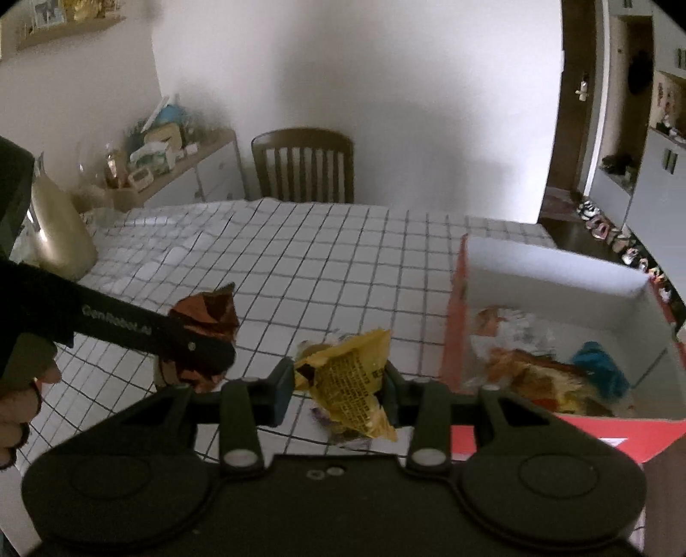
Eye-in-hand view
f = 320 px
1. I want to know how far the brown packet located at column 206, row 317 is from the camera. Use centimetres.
about 18.7 centimetres
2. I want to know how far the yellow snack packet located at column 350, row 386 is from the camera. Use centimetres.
about 13.1 centimetres
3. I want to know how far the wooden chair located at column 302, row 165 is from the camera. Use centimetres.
about 119.6 centimetres
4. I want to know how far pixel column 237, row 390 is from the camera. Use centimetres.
about 8.8 centimetres
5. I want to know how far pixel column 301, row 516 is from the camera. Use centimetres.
about 4.1 centimetres
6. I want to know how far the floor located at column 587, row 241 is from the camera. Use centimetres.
about 180.8 centimetres
